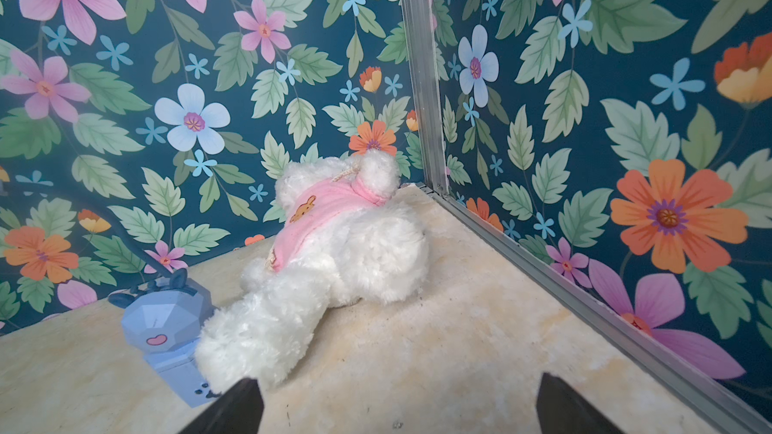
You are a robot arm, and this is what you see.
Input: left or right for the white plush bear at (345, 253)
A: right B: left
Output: B
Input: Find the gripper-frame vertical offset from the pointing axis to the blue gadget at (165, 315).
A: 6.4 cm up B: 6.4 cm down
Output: B
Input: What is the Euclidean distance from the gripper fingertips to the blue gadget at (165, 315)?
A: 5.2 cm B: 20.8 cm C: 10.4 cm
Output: B
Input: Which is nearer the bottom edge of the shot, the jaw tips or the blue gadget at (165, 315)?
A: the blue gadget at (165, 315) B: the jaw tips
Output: B
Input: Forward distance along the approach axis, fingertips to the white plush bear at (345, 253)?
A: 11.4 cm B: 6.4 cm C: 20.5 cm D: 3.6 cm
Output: A
